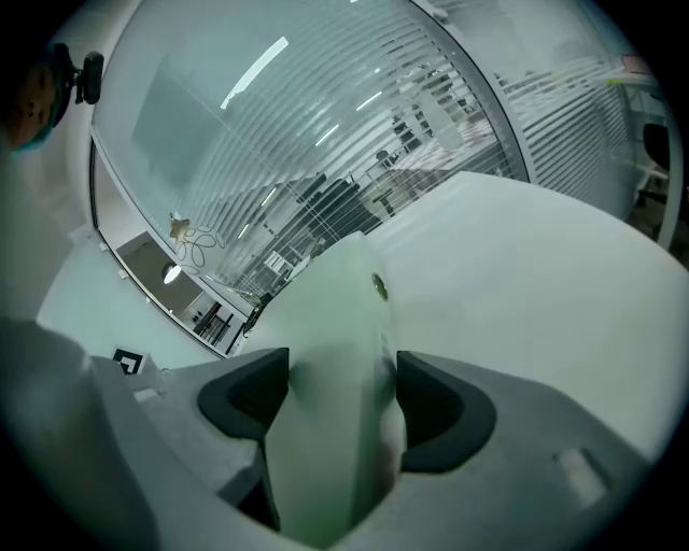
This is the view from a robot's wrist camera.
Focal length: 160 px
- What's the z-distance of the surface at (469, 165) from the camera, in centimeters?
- About 27.9 centimeters.
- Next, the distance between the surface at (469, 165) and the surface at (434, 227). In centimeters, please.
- About 25.9 centimeters.
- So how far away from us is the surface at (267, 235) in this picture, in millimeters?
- About 421 millimeters.
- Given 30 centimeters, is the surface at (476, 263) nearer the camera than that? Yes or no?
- Yes.
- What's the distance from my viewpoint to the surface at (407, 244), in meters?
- About 0.226 meters.
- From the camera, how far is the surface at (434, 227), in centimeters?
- About 20.8 centimeters.
